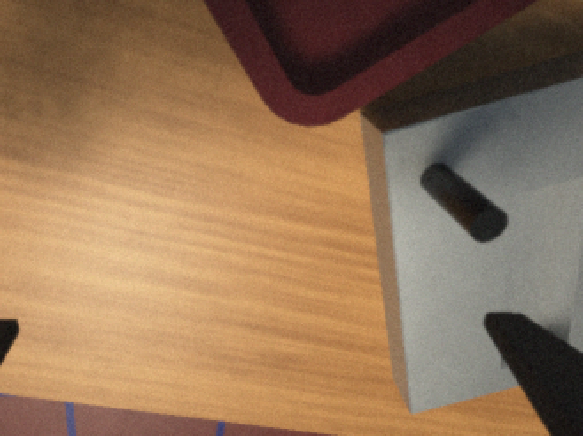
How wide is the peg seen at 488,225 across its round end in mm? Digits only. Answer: 8
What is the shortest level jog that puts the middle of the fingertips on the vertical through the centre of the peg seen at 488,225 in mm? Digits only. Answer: 54
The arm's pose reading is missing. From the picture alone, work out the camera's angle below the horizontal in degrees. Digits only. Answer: 59
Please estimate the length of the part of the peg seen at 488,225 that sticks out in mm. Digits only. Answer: 25
